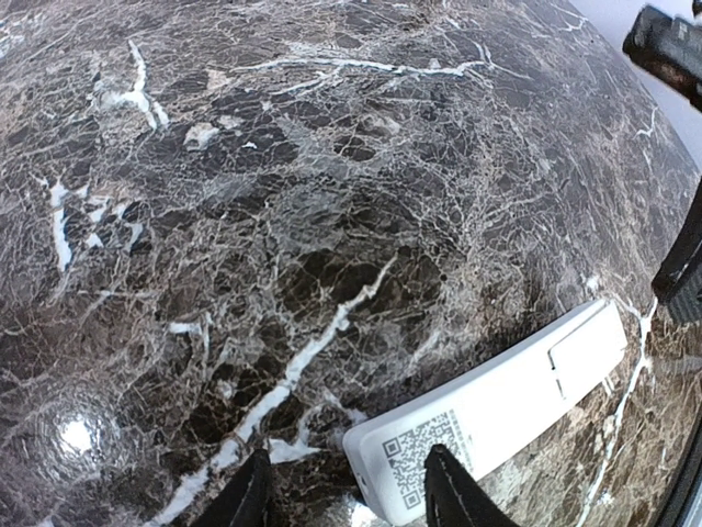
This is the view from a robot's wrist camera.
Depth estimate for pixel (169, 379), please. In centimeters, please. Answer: In this image, the depth of pixel (169, 379) is roughly 11.4 centimetres.
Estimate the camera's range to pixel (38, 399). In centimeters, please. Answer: In camera coordinates, pixel (38, 399) has a depth of 9.6 centimetres.
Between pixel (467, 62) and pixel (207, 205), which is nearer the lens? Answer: Of pixel (207, 205) and pixel (467, 62), the lower depth value goes to pixel (207, 205).
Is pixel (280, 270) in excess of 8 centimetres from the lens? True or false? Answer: True
